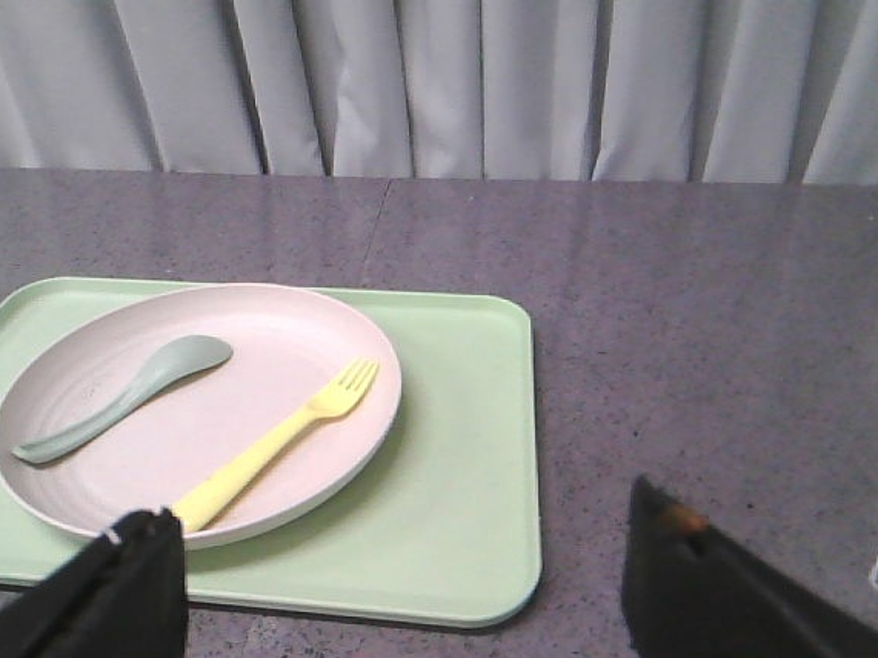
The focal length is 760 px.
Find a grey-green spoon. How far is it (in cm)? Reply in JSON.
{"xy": [189, 354], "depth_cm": 47.0}
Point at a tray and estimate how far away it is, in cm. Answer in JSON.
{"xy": [428, 538], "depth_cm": 36.9}
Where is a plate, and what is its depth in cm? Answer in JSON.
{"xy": [294, 337], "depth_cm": 50.1}
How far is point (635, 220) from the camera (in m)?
0.647
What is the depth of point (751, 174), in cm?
69.4
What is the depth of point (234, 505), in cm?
39.1
